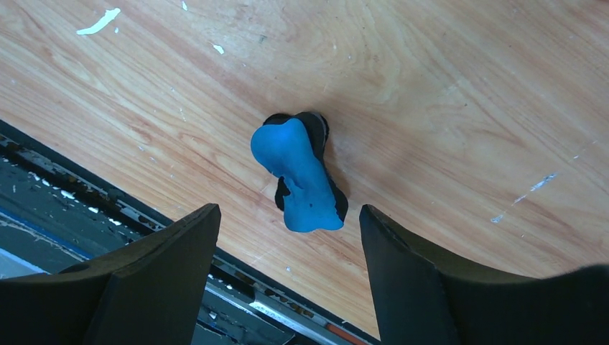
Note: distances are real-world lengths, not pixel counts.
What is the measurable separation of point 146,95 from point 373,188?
150 millimetres

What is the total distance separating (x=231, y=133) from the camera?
0.19 meters

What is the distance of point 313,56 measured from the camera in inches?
6.22

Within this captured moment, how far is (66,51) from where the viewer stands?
18.3cm

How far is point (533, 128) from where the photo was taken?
15.5 cm

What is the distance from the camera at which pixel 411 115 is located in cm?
16.3

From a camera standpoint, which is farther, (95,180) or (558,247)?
(95,180)

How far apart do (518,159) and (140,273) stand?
7.19 inches

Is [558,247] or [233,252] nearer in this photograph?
[558,247]

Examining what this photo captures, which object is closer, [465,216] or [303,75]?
[303,75]

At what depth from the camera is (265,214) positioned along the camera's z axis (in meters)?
0.22

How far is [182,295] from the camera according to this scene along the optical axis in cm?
10.5

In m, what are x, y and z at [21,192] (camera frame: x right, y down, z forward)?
(-0.235, 0.019, 0.256)

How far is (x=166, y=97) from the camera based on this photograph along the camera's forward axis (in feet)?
0.61

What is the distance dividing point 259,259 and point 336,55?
0.16 m

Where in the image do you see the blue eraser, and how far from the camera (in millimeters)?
(297,172), 165 millimeters

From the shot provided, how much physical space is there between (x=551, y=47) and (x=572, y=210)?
9.5cm

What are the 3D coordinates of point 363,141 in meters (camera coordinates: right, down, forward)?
(0.035, -0.016, 0.176)
